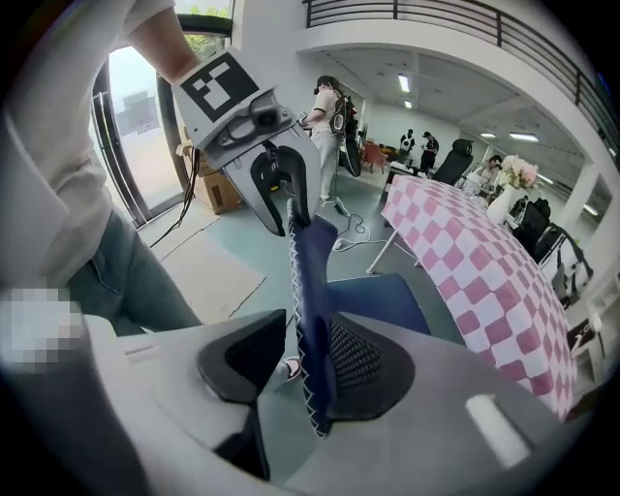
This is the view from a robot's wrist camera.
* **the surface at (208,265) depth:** 1.00 metres
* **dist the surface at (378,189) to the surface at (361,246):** 1.81 metres
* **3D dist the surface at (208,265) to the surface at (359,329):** 1.25 metres
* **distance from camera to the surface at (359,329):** 0.07 metres
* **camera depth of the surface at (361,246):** 1.27 metres
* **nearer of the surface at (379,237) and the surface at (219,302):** The surface at (219,302)
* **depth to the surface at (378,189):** 2.49 metres
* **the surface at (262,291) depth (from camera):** 0.92 metres
